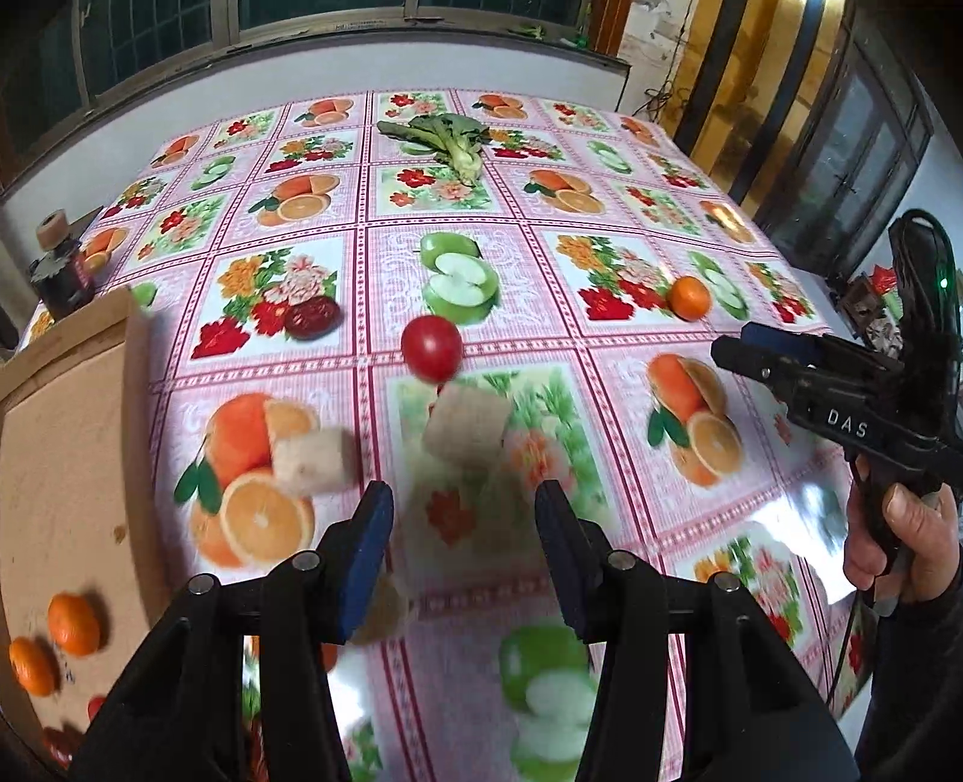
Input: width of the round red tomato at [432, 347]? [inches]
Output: 1.2 in
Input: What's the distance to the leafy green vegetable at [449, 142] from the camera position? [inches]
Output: 11.6 in
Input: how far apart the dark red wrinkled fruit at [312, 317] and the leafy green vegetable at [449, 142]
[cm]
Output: 23.9 cm
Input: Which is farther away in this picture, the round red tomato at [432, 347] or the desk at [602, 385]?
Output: the desk
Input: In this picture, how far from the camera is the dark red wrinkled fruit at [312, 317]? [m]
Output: 0.179 m
